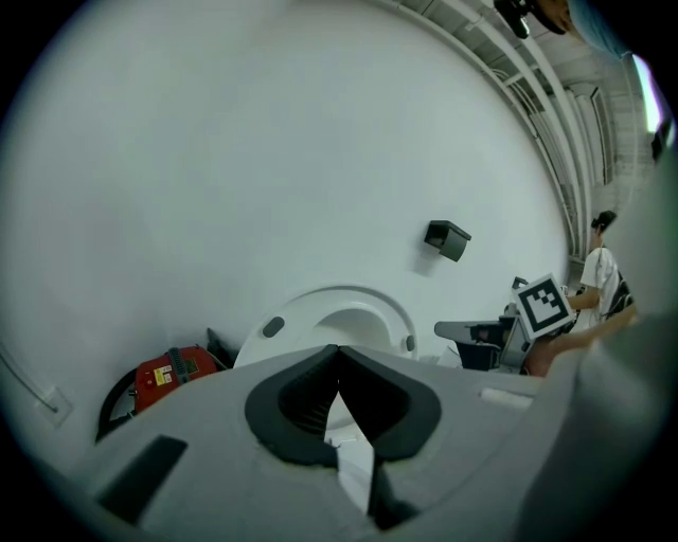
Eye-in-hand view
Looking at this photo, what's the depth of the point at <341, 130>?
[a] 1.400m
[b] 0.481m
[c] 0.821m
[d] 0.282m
[b] 0.481m
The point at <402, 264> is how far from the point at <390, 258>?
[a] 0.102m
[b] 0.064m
[b] 0.064m
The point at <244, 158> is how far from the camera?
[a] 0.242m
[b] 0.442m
[b] 0.442m
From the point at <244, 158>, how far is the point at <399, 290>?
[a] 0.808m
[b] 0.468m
[a] 0.808m
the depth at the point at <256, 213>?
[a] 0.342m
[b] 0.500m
[b] 0.500m
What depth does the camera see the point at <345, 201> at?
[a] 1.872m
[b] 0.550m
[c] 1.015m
[b] 0.550m
